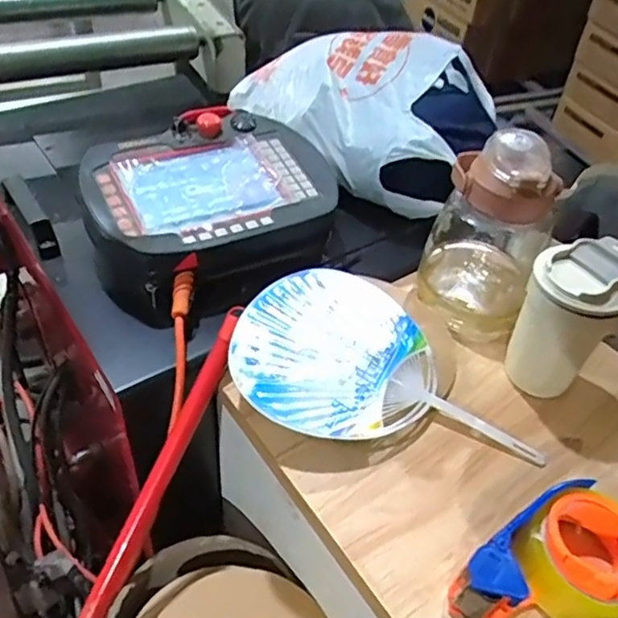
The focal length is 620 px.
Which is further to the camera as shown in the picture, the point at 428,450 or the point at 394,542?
the point at 428,450

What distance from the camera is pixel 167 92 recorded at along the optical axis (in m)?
1.052

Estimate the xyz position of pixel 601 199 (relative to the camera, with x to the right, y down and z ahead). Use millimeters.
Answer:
(415, -156, 874)

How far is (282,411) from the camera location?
21.57 inches

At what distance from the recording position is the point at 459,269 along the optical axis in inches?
28.96

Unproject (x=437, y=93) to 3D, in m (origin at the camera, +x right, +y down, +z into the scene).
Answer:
(0.165, -0.276, 0.789)

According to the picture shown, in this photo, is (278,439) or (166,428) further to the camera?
(166,428)

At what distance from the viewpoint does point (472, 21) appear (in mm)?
1961

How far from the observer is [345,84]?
2.679 ft

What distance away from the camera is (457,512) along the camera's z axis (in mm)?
539

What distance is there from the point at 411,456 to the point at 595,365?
247 millimetres

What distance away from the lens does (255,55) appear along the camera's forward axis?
3.321 ft

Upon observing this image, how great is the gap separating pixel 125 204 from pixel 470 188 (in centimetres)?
36.3

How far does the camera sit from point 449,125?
29.55 inches

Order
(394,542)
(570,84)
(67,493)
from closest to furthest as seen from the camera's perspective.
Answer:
(394,542) < (67,493) < (570,84)

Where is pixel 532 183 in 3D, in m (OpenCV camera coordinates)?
(0.210, -0.118, 0.579)

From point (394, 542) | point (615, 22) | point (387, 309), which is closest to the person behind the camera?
point (394, 542)

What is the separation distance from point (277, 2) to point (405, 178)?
1.399 ft

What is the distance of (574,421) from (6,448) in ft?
2.543

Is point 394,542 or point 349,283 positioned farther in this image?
point 349,283

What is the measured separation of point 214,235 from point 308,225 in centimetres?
12.1

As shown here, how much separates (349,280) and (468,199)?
16.2 cm

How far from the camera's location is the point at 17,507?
874mm
